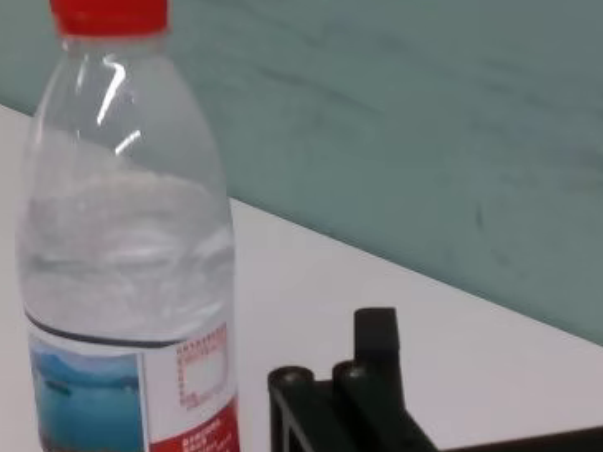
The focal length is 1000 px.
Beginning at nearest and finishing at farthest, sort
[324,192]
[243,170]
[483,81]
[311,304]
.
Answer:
1. [483,81]
2. [311,304]
3. [324,192]
4. [243,170]

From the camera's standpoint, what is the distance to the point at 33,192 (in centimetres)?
29.1

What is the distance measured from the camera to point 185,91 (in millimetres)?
292

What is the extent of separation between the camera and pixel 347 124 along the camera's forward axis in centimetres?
62.5

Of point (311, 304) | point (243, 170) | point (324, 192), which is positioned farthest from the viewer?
point (243, 170)

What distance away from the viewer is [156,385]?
0.294m

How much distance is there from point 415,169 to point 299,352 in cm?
13.9

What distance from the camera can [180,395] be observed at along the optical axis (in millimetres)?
299

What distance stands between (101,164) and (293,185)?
1.335ft

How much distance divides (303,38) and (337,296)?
0.552ft

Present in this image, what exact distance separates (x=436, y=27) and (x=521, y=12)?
57 mm

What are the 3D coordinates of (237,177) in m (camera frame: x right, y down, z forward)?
(-0.047, -0.035, 0.724)

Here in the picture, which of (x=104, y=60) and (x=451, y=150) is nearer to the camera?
(x=104, y=60)

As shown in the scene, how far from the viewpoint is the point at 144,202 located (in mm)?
283

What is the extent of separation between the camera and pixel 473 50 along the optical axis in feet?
1.765

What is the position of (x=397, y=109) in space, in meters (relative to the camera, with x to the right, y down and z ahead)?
(0.057, -0.069, 0.591)

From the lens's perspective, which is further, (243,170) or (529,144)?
(243,170)

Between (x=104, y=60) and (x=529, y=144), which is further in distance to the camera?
(x=529, y=144)

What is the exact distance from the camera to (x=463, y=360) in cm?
51.6

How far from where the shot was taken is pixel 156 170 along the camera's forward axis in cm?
28.4

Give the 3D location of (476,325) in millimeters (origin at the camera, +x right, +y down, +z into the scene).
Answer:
(96, 55, 549)

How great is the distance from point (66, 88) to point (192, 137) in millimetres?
37
